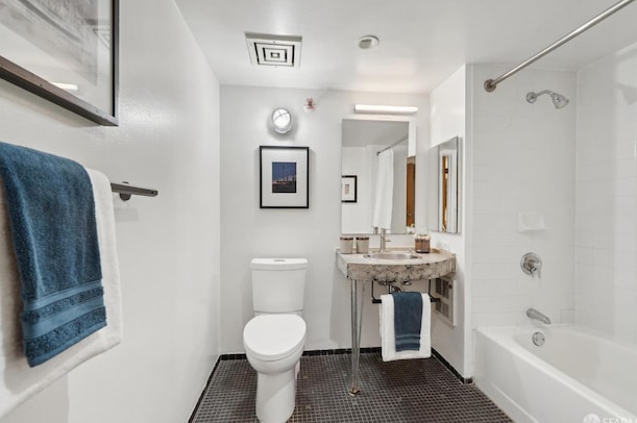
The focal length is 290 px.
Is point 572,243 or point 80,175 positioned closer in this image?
point 80,175

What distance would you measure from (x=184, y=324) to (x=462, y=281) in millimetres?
1812

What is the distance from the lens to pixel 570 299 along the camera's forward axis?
6.98ft

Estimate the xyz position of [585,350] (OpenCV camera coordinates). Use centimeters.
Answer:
(177, 92, 193)

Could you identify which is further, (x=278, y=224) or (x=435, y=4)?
(x=278, y=224)

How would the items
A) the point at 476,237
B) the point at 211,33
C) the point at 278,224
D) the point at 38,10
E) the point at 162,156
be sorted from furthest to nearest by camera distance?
the point at 278,224 > the point at 476,237 > the point at 211,33 > the point at 162,156 > the point at 38,10

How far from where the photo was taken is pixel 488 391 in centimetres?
193

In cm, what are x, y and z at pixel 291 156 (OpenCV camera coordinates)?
(-22, -45, 240)

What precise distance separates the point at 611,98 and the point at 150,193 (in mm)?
2721

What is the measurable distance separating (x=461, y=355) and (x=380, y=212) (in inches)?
47.6

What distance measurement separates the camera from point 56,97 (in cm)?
68

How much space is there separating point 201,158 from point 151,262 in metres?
0.91

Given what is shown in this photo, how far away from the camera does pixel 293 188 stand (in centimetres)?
241

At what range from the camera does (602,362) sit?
6.04 ft

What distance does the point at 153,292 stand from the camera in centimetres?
121

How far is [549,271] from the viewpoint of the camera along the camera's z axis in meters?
2.11

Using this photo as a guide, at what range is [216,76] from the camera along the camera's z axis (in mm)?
2225

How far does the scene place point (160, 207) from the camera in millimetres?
1300

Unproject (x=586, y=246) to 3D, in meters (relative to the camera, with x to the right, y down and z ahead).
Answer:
(1.89, 0.25, 2.05)

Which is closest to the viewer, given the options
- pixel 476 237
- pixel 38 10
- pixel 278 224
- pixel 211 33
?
pixel 38 10

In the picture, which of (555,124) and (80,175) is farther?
(555,124)

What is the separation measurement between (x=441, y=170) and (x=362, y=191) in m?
0.64

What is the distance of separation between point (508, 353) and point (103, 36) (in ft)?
8.01
